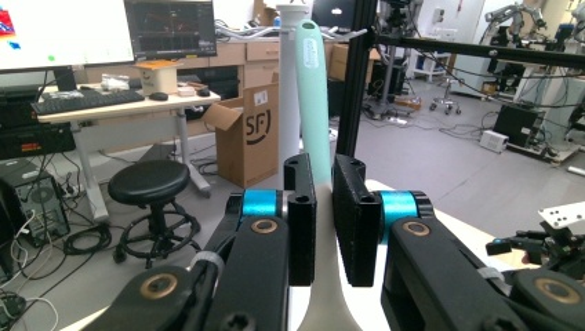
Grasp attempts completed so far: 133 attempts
Depth estimate for the surface at [153, 115], please.

6.4 ft

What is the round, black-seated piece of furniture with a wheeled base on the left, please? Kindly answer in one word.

Stool

Can you tell how far the spot at [312, 88] is from the camera?

0.4 ft

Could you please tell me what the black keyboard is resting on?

The black keyboard is on the desk.

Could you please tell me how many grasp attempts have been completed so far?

So far, 133 attempts have been completed.

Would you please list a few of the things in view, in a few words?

Gripper, monitors, desk, stool, cardboard box, cables

Okay, the surface at [490, 168] versus the surface at [439, 29]: which one's closer to the camera?

the surface at [490, 168]

The surface at [189, 109] — depth?

9.0 ft

